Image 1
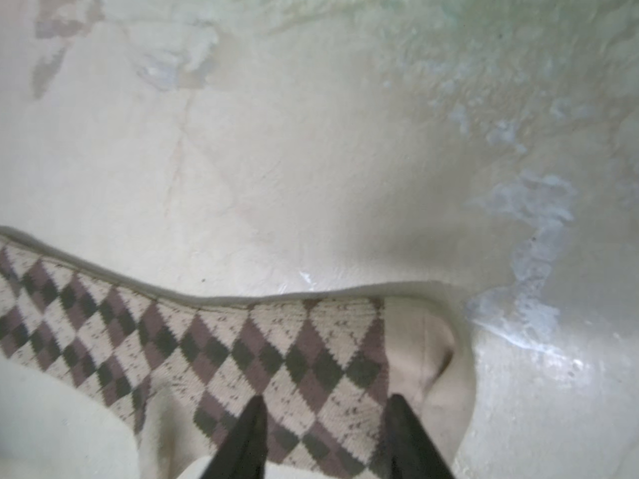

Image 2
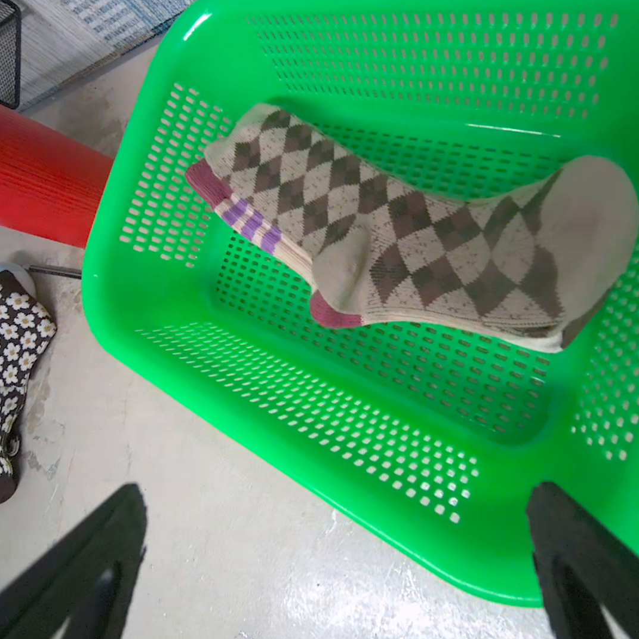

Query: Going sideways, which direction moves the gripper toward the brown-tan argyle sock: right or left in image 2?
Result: Right
